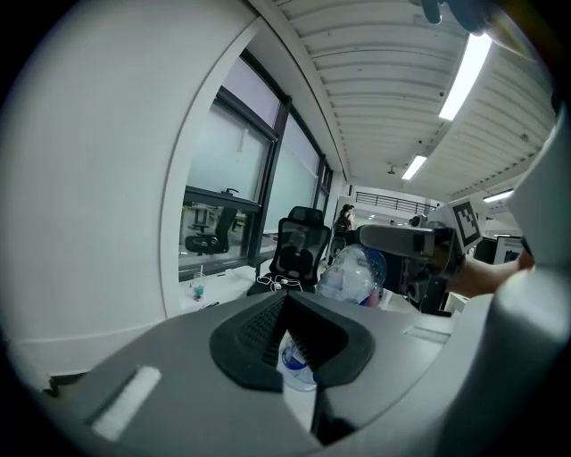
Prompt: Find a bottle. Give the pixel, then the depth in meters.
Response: (355,271), 0.13 m

